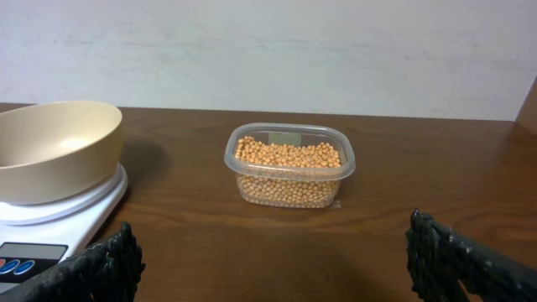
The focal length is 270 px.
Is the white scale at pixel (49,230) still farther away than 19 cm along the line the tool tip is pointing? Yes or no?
no

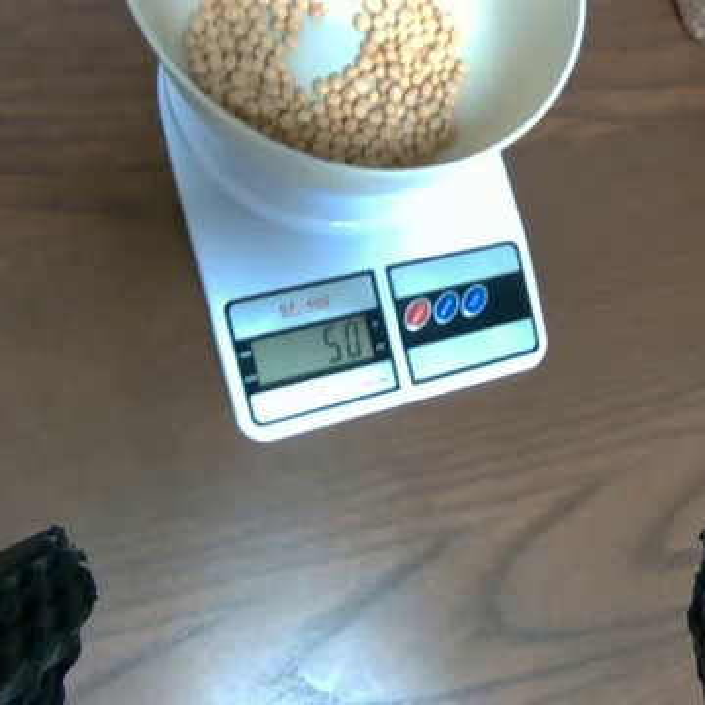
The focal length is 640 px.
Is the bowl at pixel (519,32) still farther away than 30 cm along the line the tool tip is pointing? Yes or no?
no

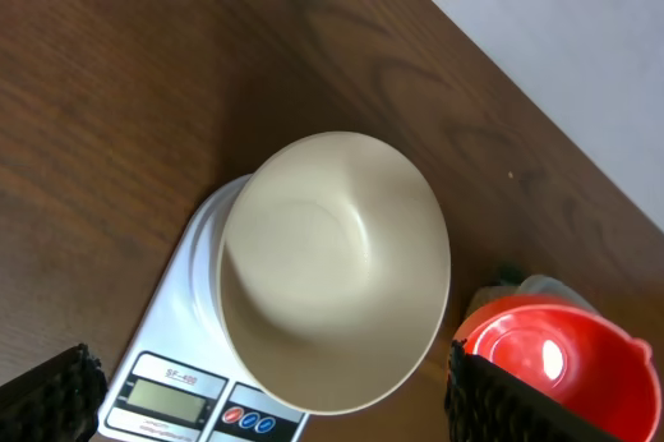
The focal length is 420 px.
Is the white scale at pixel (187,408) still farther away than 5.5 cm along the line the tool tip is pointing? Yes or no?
yes

